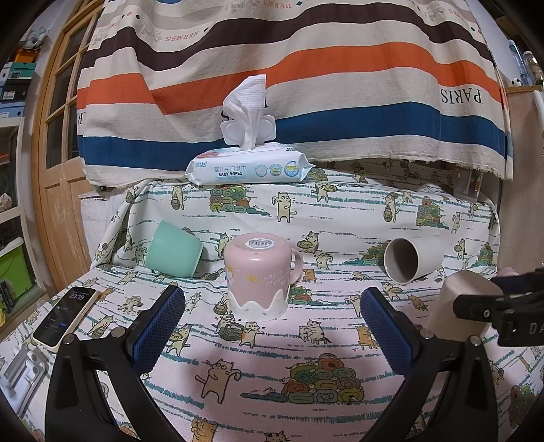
The width across the baby wipes pack at [272, 162] works out to 58 millimetres.
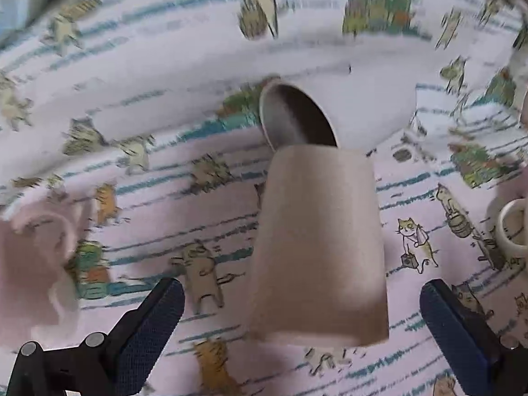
The width across the beige cup at [318, 264] works out to 62 millimetres.
